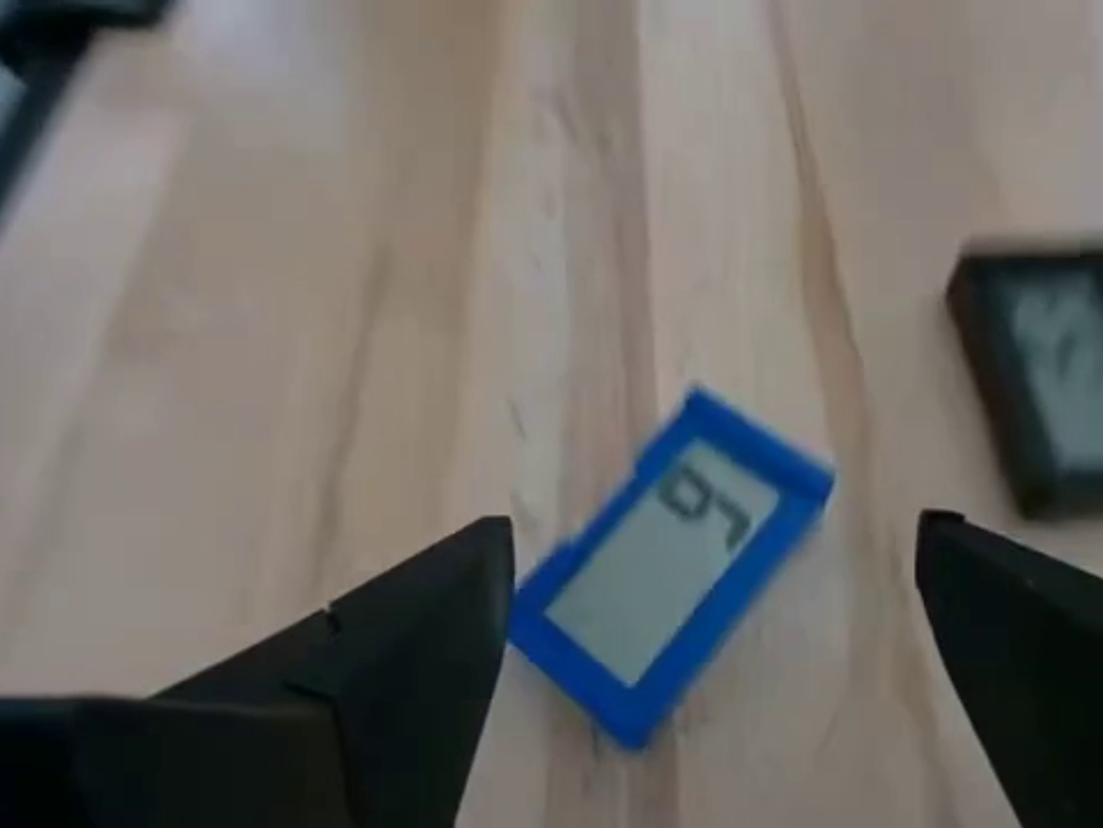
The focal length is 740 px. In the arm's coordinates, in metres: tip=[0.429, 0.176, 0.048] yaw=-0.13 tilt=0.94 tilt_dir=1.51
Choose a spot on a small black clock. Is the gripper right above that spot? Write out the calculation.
Small black clock: pixel (1101, 451)
Spot straight below the gripper: (717, 609)
Offset right in the image ~ 0.079 m
Offset up in the image ~ 0.031 m
Image right, in the arm's axes = (cos(yaw), sin(yaw)) = (cos(-0.13), sin(-0.13)) = (0.992, -0.130)
Image up, in the arm's axes = (-sin(yaw), cos(yaw)) = (0.130, 0.992)
Move = offset right * image right + offset up * image up = 0.079 * (0.992, -0.130) + 0.031 * (0.130, 0.992) = (0.082, 0.020) m
New position = tip + move = (0.429, 0.176) + (0.082, 0.020) = (0.511, 0.196) m
Distance to move = sqrt(0.082**2 + 0.020**2) = 0.084 m
Lined up (within 0.02 m)? 0.084 >= 0.02, so no
